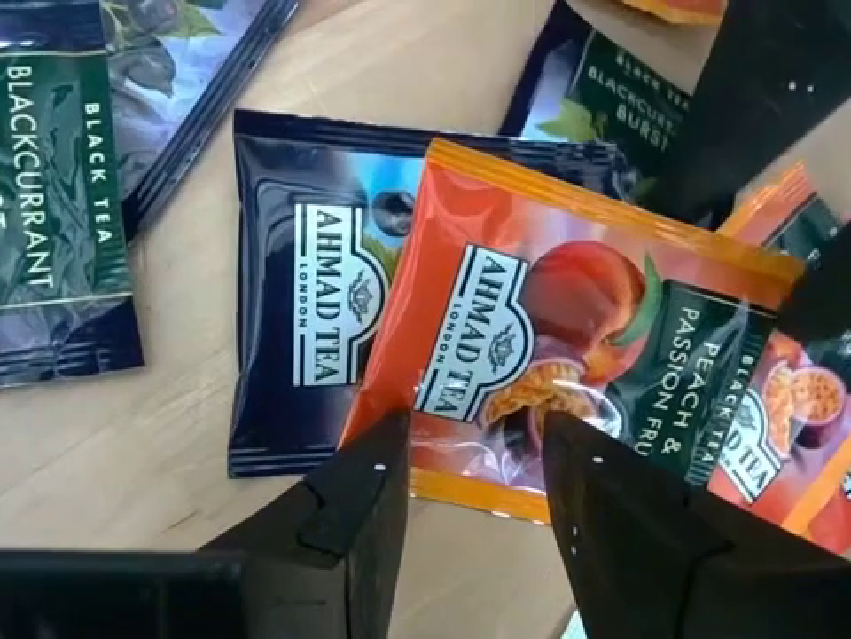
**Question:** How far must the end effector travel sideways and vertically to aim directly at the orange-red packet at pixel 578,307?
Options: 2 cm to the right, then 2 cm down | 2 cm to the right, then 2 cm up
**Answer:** 2 cm to the right, then 2 cm up

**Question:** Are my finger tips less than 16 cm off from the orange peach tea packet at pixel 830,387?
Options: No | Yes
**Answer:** Yes

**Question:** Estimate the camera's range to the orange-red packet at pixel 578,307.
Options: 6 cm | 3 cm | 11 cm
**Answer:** 11 cm

